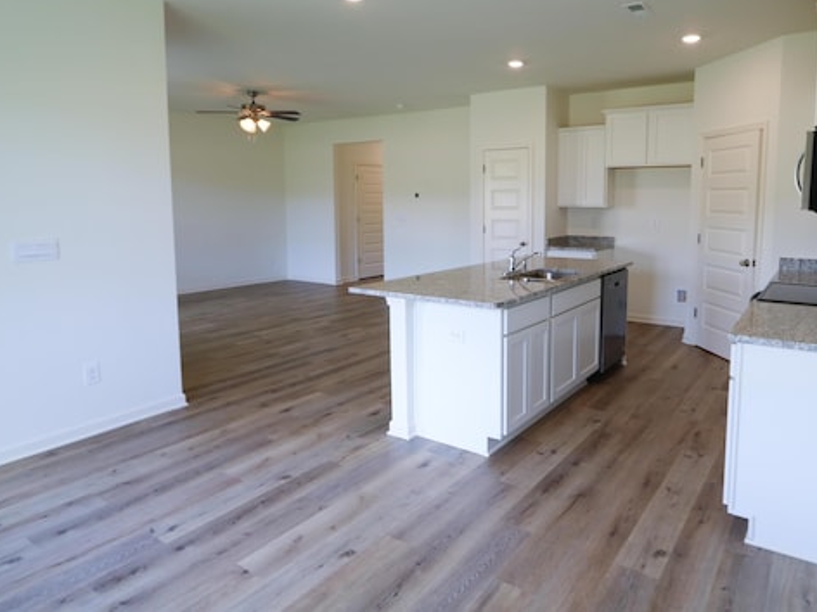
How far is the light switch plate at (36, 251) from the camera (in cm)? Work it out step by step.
Endpoints: (12, 252), (59, 248)
Actual size ≈ 26.5 cm
Apparent size = √((59 − 12)² + (252 − 248)²) = 47 px
Focal length ≈ 540 px
Depth = focal length × actual size / apparent size = 540 × 26.5 / 47 = 304.5 cm
